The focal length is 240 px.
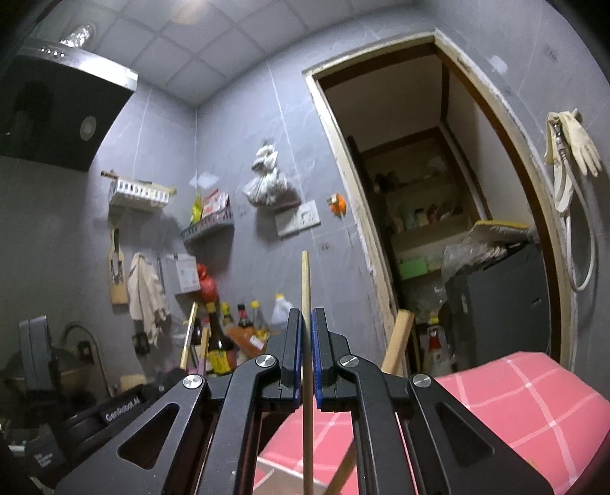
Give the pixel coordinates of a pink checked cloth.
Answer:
(526, 396)

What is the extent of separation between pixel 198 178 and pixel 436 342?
1863 millimetres

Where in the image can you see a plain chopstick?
[305,282]

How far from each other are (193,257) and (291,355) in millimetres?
986

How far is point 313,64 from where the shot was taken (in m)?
0.88

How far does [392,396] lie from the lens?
0.06 metres

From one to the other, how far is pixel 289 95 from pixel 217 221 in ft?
2.25

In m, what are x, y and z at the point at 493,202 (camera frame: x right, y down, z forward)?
(1.367, -0.372, 1.231)

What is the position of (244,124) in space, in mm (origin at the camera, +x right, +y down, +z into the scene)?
(-292, -658, 1034)

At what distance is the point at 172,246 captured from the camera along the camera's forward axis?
939mm

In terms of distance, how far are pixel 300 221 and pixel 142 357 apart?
791mm

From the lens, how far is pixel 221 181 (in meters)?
1.06

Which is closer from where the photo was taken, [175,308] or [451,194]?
[175,308]

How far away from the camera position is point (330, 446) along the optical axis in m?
0.24

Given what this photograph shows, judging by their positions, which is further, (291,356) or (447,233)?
(447,233)

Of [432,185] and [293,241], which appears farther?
[432,185]

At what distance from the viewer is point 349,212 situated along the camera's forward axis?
783 mm

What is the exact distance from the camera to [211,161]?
1.12 m

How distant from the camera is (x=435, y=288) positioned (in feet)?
5.54
